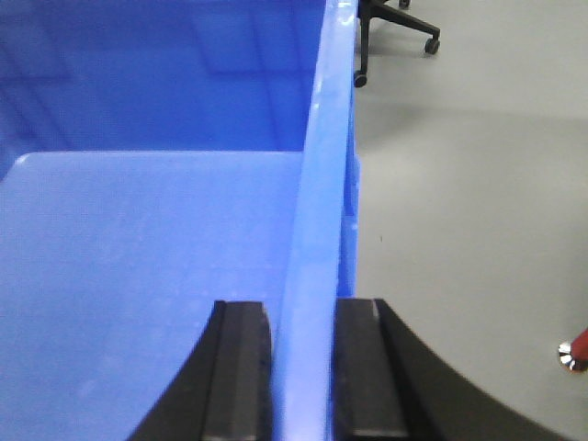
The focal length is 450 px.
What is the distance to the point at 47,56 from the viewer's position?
33.0cm

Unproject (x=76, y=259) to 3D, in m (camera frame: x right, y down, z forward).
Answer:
(-0.164, 0.041, 0.344)

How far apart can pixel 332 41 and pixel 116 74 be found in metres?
0.17

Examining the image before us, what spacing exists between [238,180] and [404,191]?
47.38 inches

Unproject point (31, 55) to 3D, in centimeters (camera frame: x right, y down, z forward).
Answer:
(-19.1, -10.9, 33.4)

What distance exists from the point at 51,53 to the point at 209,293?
8.11 inches

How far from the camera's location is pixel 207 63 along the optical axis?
1.028 ft

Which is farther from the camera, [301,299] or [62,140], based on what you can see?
[62,140]

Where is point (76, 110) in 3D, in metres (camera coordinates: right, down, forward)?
(-0.163, -0.071, 0.343)

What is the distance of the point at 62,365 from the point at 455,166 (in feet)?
4.76

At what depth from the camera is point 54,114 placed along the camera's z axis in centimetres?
35.1

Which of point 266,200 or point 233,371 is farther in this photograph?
point 266,200

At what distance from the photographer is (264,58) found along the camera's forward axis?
324 millimetres

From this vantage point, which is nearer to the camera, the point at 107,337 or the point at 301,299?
the point at 301,299

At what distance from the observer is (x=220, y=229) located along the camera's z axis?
1.141 feet

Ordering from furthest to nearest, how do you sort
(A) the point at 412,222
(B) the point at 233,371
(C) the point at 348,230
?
(A) the point at 412,222, (C) the point at 348,230, (B) the point at 233,371

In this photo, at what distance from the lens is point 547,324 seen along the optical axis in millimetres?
1212

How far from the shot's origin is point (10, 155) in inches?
15.74

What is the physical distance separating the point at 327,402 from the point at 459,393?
0.142ft

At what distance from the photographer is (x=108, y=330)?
30.5 cm

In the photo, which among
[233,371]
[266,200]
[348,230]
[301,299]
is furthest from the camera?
[266,200]

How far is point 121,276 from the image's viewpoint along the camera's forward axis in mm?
329

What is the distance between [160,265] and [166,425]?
26.8 cm
